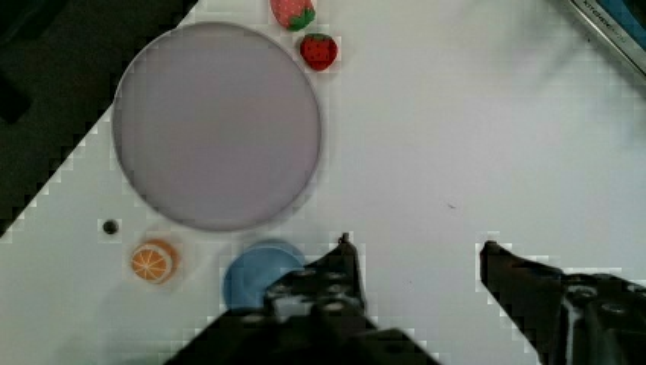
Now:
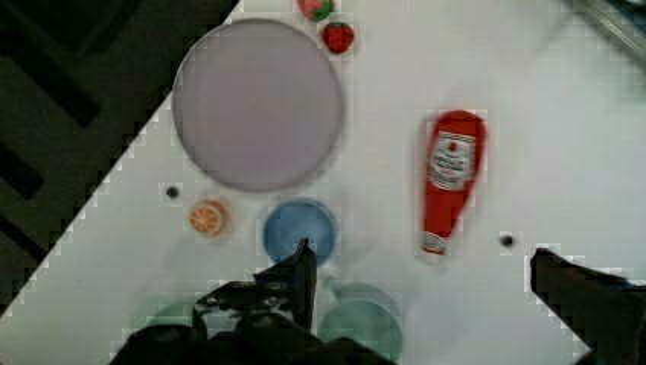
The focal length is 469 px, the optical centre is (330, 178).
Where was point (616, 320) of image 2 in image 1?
on the gripper
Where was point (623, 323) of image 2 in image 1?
on the gripper
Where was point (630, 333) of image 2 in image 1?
on the gripper
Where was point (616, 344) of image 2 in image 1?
on the gripper
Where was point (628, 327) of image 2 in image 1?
on the gripper
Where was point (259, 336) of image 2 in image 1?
on the gripper
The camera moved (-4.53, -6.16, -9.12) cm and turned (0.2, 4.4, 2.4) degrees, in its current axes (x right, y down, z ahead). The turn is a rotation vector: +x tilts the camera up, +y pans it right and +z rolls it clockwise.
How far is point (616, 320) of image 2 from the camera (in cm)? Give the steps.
Match in image 1: it moves with the camera, so can't triangulate
Depth ≈ 12.3 cm
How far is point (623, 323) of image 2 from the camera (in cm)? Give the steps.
Match in image 1: it moves with the camera, so can't triangulate
Depth ≈ 12.0 cm
